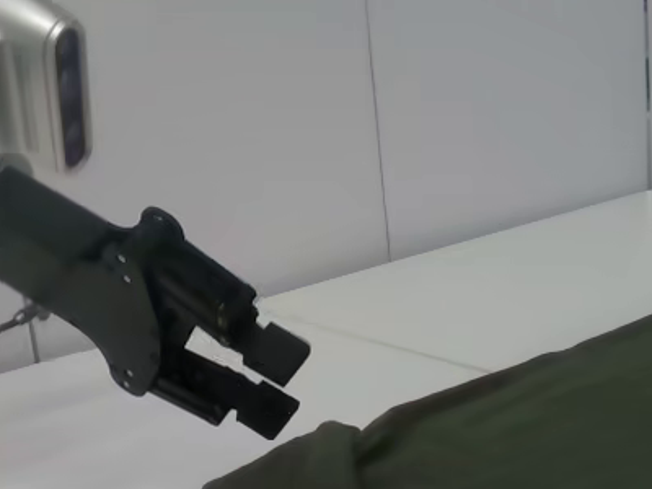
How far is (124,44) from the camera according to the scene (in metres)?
0.835

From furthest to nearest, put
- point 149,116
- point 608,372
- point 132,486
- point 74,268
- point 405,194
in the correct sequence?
point 405,194 > point 149,116 > point 608,372 > point 132,486 > point 74,268

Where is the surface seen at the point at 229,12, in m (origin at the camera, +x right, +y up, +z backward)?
(-0.087, 0.206, -0.887)

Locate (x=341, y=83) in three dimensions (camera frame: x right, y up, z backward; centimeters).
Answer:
(1.5, 15.5, -96.6)

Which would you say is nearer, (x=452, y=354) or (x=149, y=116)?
(x=452, y=354)

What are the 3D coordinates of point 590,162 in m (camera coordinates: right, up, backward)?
(0.305, 0.094, -1.170)

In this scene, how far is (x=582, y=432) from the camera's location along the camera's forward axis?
1.762ft

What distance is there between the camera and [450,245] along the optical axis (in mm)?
1074

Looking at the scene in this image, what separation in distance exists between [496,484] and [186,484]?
0.163 m

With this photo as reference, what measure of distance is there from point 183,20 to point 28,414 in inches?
14.79

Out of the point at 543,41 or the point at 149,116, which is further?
the point at 543,41

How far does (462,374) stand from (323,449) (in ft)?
0.541

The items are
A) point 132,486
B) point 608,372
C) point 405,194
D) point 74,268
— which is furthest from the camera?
point 405,194

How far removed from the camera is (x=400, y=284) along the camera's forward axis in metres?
0.919

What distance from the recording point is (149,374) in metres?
0.452

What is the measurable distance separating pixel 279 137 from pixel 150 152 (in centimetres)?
13.3

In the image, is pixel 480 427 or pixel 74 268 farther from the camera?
pixel 480 427

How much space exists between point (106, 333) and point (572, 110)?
810 mm

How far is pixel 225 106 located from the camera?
0.897 metres

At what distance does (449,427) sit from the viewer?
560 millimetres

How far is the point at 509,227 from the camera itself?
1.117m

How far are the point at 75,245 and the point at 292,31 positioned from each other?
532mm

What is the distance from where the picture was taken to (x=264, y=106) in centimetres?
92.0
